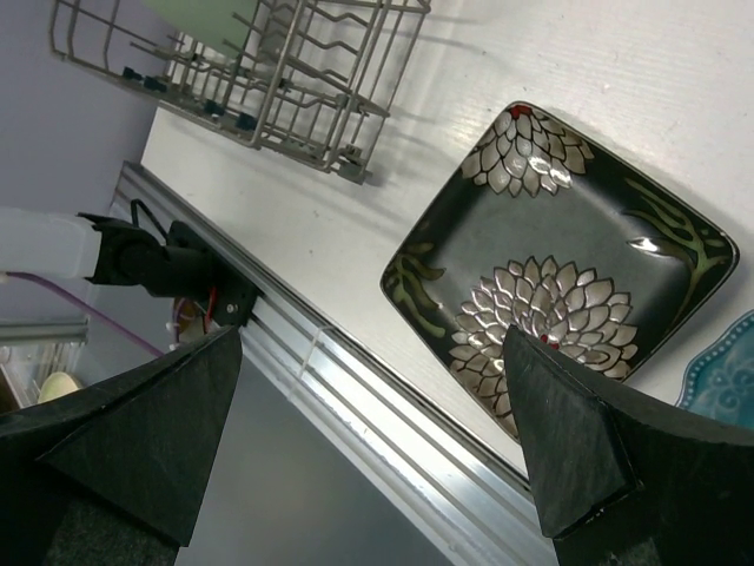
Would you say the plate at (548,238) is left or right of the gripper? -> Right
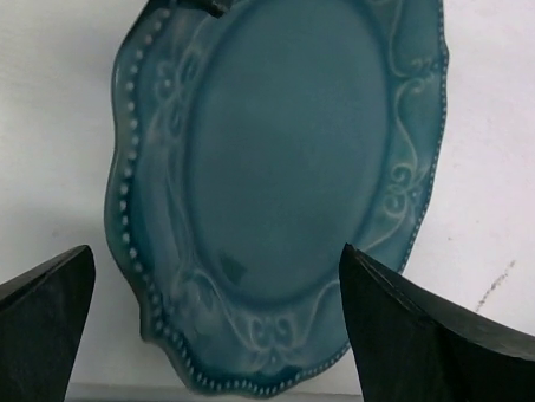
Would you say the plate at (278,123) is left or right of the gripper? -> Right
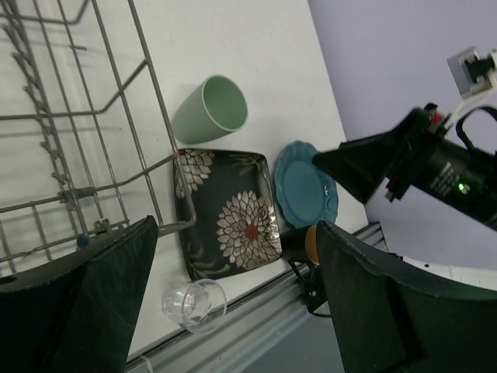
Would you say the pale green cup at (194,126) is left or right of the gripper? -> Left
